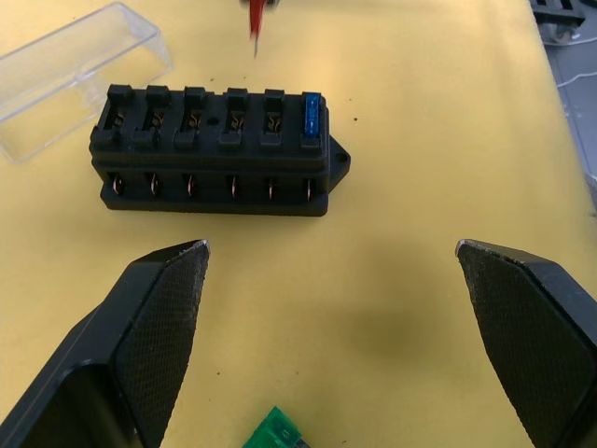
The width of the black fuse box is 47 mm.
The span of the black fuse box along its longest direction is 100 mm.
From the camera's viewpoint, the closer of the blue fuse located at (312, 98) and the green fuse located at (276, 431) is the green fuse.
